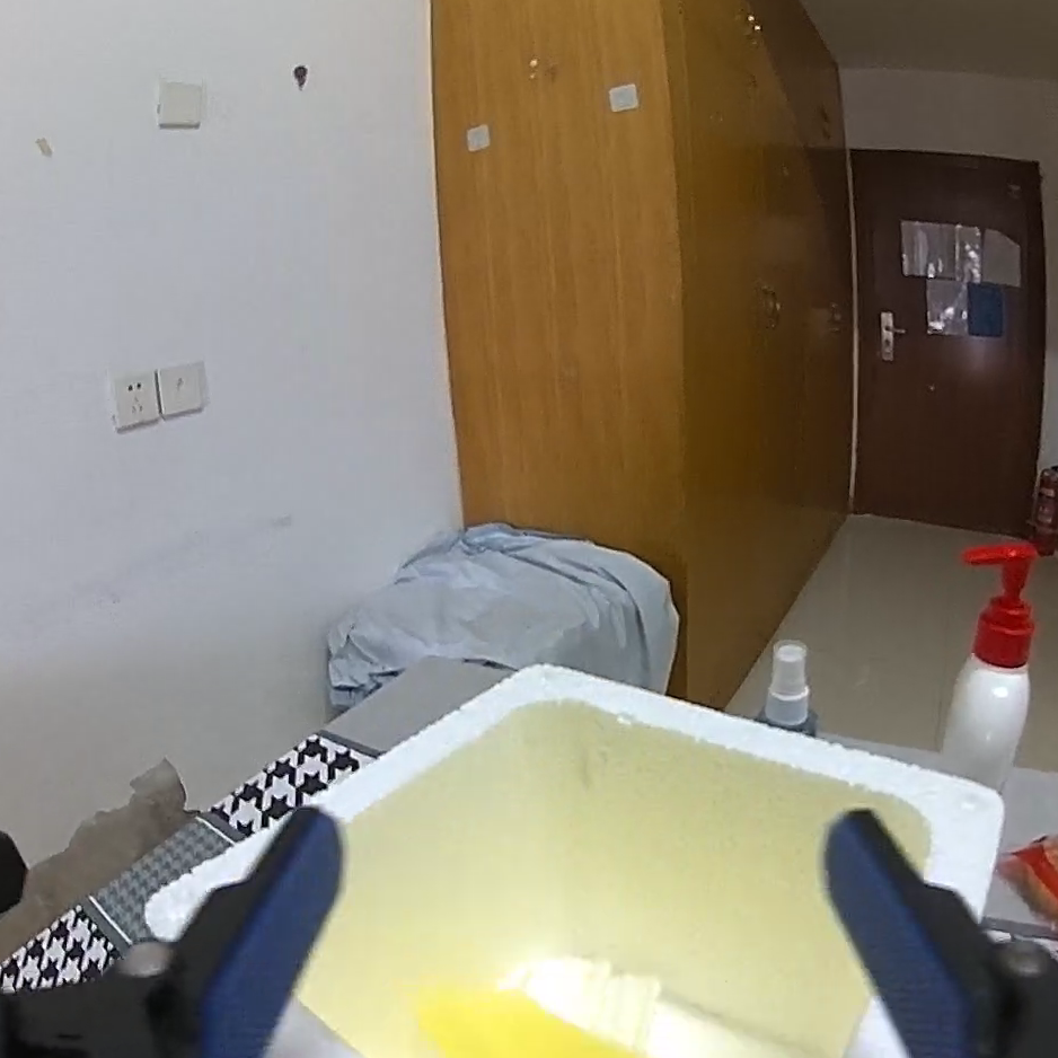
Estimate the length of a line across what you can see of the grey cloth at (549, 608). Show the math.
Physical span ≈ 68.4 cm
Endpoints: (342, 620), (672, 601)
Apparent span = √((672 - 342)² + (620 - 601)²) = 331 px
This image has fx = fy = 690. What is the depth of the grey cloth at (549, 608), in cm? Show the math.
Depth = focal length · physical span / apparent span = 690 · 68.4 / 331 = 142.6 cm
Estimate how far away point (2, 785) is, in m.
0.78
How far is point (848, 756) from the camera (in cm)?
20.1
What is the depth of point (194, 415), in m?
1.01
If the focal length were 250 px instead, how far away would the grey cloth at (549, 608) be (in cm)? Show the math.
Depth = focal length · physical span / apparent span = 250 · 68.4 / 331 = 51.7 cm
